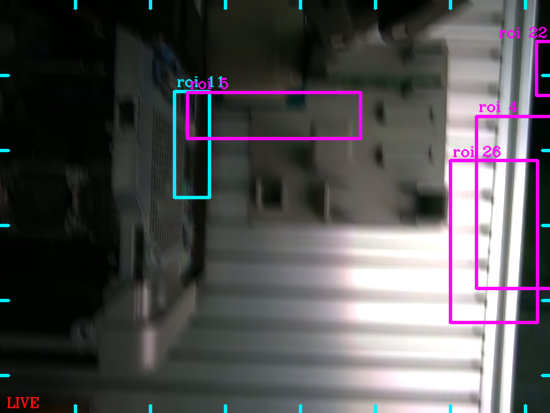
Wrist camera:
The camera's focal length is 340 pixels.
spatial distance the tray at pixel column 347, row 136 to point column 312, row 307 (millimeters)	227
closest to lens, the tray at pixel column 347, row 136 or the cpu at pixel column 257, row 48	cpu
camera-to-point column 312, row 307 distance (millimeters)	394
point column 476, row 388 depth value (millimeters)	397
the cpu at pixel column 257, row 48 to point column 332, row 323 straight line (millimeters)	330
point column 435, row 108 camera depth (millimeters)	365
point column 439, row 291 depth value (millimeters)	393
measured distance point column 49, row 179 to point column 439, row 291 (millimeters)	455
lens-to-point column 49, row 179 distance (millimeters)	366
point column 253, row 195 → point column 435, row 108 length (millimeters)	219
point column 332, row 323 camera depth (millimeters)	395
